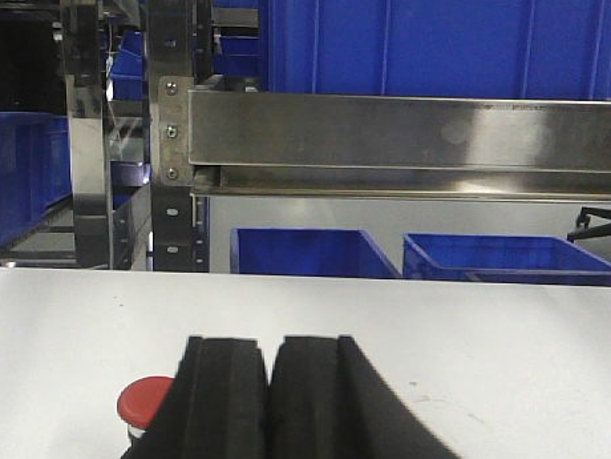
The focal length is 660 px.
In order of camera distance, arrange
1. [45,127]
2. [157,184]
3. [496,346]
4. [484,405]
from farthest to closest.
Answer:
1. [45,127]
2. [157,184]
3. [496,346]
4. [484,405]

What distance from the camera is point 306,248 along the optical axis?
1.621 m

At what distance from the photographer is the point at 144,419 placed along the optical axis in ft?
0.998

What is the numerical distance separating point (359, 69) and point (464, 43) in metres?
0.103

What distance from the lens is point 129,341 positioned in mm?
517

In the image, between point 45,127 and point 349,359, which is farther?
point 45,127

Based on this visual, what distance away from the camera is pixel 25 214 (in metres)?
0.925

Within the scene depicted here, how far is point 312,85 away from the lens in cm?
62.9

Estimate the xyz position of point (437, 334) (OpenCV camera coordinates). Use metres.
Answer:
(0.110, 0.088, 0.559)

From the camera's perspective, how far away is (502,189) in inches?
26.86

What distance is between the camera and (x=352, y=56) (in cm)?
62.8

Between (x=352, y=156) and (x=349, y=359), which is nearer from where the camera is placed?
(x=349, y=359)

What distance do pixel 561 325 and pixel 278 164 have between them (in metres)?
0.292

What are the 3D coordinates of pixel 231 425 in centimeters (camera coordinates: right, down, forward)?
(-1.0, 2.6, 8.7)

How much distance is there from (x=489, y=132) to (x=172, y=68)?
343 mm

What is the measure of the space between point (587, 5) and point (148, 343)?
0.507 metres

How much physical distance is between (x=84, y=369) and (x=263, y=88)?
417 mm

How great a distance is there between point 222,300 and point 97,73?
0.290 m

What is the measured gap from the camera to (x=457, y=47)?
0.636 m

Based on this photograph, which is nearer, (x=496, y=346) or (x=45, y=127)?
(x=496, y=346)

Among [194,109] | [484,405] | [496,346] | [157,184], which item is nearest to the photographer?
[484,405]

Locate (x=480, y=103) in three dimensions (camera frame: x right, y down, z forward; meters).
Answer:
(0.167, -0.121, 0.640)

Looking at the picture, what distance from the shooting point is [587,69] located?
0.652m
